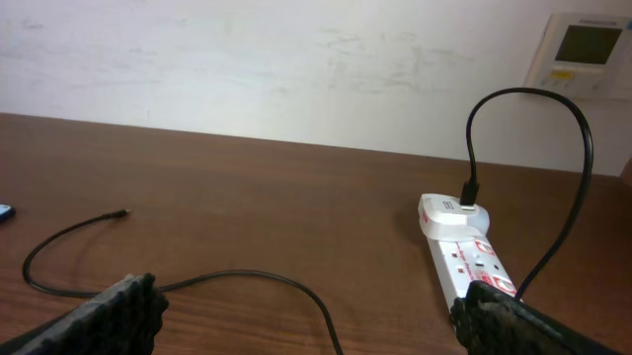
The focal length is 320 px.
- Straight-line distance, the spot at (493,209) to the wall panel at pixel (583,49)? Tell me briefly.
- approx 31cm
- So how far away from us is the wall panel at pixel (583,49) in this picture? Answer in a sentence.
- The wall panel at pixel (583,49) sits about 51cm away.
- What's the camera depth reading for the spot at (448,177)? Answer in a sentence.
- It's 56cm away.
- Range to the spot at (206,241)? Tell me briefly.
- Estimated at 37cm.
- Please estimate how far the spot at (556,278) lies from the spot at (56,229). Answer in a sentence.
- The distance is about 57cm.
- How long would a straight line from the spot at (226,85) to the spot at (448,177) be? Answer in a sentence.
- They're about 43cm apart.
